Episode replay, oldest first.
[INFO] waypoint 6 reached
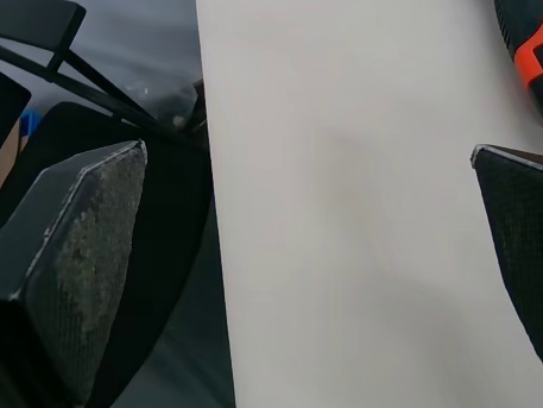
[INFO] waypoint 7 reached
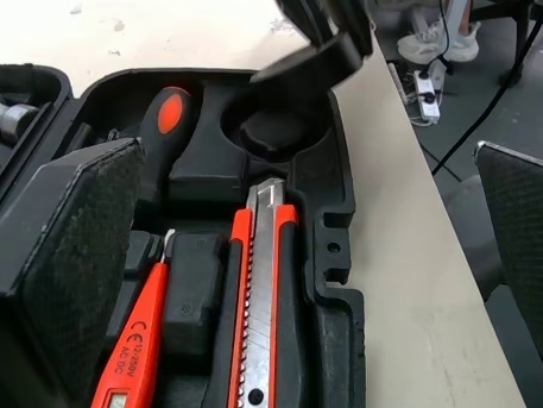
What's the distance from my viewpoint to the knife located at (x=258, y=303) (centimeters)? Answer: 17.5 centimetres
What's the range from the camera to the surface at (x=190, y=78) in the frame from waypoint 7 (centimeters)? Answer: 27.1 centimetres
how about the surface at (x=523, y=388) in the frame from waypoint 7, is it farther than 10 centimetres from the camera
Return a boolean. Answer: true
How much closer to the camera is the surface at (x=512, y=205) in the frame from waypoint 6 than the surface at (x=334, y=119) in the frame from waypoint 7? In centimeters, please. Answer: 15.3 centimetres
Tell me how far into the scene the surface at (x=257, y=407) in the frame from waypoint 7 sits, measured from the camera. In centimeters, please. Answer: 14.9 centimetres
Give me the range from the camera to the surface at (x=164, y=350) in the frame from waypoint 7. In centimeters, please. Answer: 17.4 centimetres
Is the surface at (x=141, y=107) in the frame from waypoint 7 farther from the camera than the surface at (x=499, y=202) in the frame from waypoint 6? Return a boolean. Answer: true
